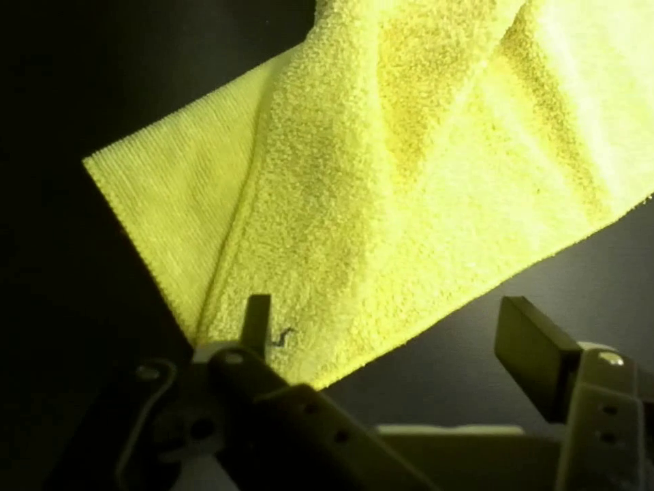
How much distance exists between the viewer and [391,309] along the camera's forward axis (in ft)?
0.710

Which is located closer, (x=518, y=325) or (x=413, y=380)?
(x=518, y=325)

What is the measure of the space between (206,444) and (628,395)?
0.089 meters

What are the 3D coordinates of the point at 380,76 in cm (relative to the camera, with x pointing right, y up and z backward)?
(2.3, 7.4, -22.1)

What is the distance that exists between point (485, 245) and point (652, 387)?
11.6 cm

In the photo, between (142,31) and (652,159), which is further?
(652,159)

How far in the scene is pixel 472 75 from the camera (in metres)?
0.225

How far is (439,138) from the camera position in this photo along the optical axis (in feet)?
0.724

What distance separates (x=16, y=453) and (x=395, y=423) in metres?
0.157

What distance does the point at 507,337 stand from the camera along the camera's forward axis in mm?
161

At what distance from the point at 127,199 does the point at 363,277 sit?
10.2 cm

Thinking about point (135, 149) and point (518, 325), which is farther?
point (135, 149)

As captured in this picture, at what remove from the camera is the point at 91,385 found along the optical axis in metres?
0.197

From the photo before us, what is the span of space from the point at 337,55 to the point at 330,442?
0.167 m

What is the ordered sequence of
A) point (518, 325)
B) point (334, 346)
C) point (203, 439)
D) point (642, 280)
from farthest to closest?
point (642, 280) > point (334, 346) > point (518, 325) > point (203, 439)

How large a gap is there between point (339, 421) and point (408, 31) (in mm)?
187

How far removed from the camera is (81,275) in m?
0.198

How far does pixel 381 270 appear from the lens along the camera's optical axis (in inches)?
8.53

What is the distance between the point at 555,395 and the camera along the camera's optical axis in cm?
13.3

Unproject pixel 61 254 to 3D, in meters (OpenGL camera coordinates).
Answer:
(-0.108, -0.003, -0.197)

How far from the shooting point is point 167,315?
205 millimetres

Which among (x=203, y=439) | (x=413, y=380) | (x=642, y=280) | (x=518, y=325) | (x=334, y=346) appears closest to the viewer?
(x=203, y=439)

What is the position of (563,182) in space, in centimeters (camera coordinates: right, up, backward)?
(11.1, 3.0, -24.5)
